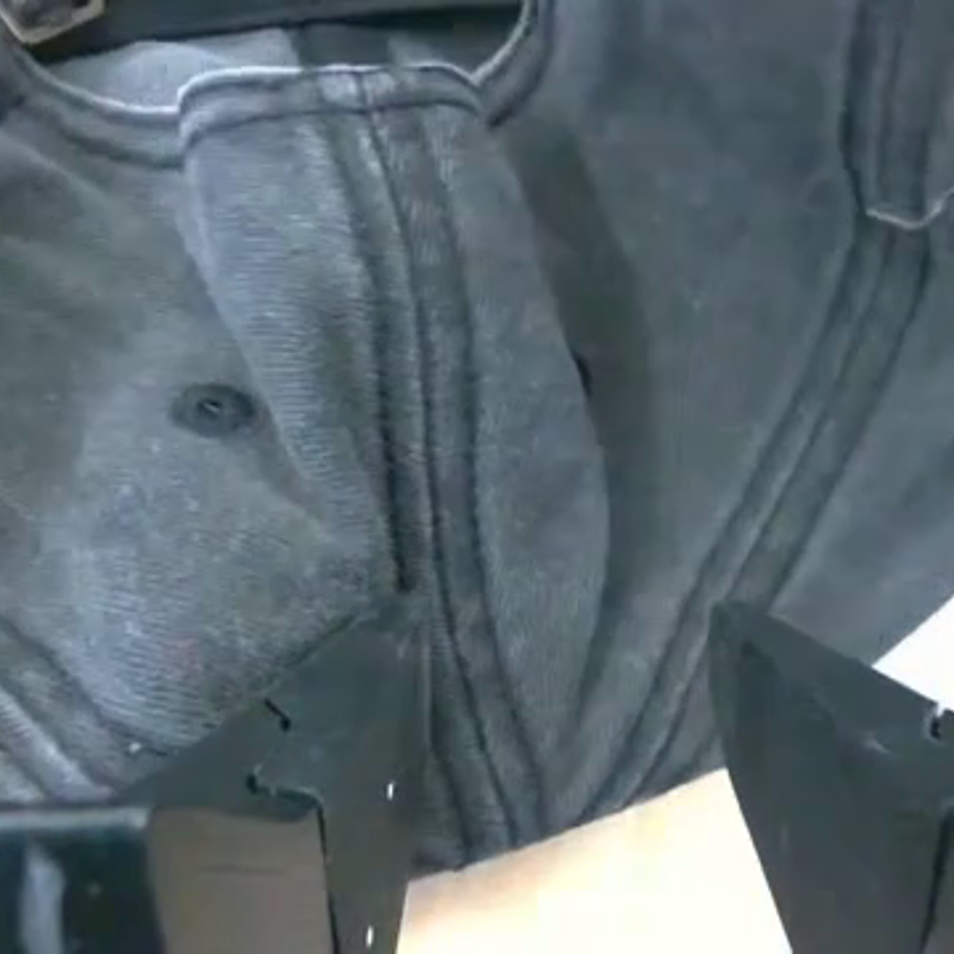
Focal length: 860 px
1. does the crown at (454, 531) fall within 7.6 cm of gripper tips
yes
